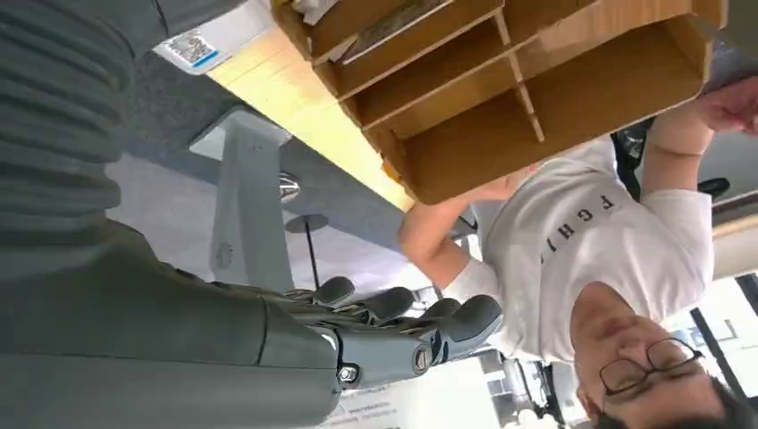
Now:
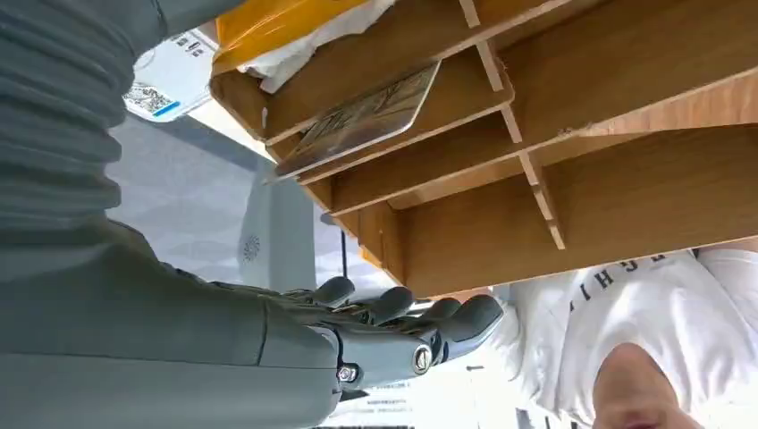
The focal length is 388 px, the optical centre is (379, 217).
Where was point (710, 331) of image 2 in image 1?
[657, 260]
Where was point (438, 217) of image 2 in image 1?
[439, 139]
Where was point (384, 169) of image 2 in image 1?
[402, 85]
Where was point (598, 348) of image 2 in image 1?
[569, 290]
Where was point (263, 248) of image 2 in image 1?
[237, 254]
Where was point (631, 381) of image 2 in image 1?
[601, 311]
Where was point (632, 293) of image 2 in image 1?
[591, 239]
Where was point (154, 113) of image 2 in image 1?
[193, 64]
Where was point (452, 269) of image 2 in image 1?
[457, 176]
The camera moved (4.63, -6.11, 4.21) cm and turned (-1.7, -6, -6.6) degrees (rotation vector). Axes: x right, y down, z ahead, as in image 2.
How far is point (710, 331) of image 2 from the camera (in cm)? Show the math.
Match in image 1: (657, 260)
Lens distortion: small
With the camera's turn undone = (657, 260) rotated by (1.7, 6, 6.6) degrees = (715, 288)
Disparity in y = 288 − 331 = -43 px
Pixels from centre = 288 − 217 = 71 px
Depth = (focal length × move down − pixels from centre × move ahead) / disparity = (388 × (-6.11) − 71 × 4.21) / (-43) = (-2370.68 − 298.91) / (-43) = -2669.59 / (-43) = 62.1 cm
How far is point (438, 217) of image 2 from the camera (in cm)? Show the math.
Match in image 1: (439, 139)
Lens distortion: small
With the camera's turn undone = (439, 139) rotated by (1.7, 6, 6.6) degrees = (491, 135)
Disparity in y = 135 − 217 = -82 px
Pixels from centre = 135 − 217 = -82 px
Depth = (focal length × move down − pixels from centre × move ahead) / disparity = (388 × (-6.11) − (-82) × 4.21) / (-82) = (-2370.68 − (-345.22)) / (-82) = -2025.46 / (-82) = 24.7 cm
